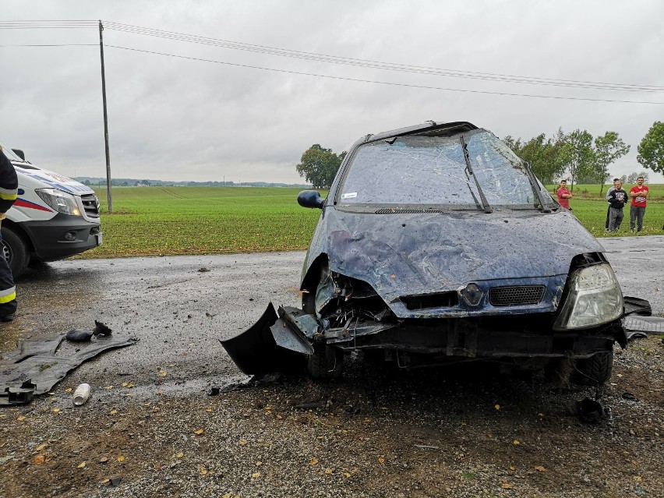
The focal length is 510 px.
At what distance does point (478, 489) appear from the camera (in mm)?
2441

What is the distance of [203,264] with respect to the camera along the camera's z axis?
9.63 metres

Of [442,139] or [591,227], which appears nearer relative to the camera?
[442,139]

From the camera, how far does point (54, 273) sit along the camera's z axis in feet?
28.0

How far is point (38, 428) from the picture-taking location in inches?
120

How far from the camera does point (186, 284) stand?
763 centimetres

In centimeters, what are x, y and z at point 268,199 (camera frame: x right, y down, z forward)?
(-946, -743, 7619)

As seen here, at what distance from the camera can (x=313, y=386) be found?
365cm

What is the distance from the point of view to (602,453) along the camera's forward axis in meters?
2.80

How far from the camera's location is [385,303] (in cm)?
300

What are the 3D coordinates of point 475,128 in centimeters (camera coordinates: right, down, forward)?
(137, -115, 487)

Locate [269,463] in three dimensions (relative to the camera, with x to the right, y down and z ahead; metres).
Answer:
(-0.33, 1.12, 2.68)

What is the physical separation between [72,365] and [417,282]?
116 inches

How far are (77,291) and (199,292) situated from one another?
168 cm

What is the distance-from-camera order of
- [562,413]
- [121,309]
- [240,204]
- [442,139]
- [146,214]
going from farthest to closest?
[240,204]
[146,214]
[121,309]
[442,139]
[562,413]

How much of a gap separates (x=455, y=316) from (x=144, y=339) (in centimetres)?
329

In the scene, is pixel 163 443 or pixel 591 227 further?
pixel 591 227

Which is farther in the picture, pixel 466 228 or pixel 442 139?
pixel 442 139

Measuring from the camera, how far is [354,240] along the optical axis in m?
3.41

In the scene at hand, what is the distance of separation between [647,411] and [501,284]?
1498 mm

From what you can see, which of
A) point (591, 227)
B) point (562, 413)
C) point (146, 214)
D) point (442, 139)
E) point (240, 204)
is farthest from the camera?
point (240, 204)

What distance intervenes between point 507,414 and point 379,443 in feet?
3.15

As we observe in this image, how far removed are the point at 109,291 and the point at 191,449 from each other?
488 cm
